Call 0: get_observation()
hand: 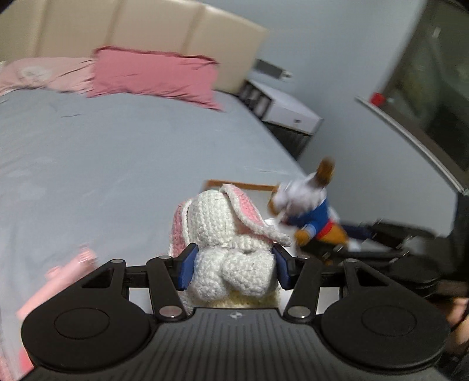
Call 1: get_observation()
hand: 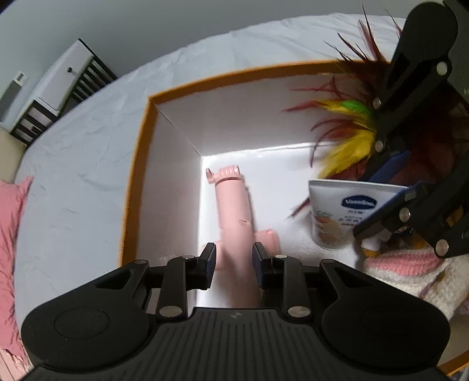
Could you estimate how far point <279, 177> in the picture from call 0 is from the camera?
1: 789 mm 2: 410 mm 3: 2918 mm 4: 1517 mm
1
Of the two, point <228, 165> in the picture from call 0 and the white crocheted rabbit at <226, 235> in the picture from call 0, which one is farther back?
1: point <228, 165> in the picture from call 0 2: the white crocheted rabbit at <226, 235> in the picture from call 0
1
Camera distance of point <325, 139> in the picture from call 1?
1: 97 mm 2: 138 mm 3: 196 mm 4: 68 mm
3
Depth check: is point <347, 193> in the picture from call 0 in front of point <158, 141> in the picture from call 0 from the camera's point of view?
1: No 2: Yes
1
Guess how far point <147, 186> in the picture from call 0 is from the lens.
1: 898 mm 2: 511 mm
2
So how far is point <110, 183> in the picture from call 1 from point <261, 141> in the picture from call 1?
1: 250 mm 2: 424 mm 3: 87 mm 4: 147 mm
1
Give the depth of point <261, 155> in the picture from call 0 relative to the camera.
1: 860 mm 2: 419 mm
1
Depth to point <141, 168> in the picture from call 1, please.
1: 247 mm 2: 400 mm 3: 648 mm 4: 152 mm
4
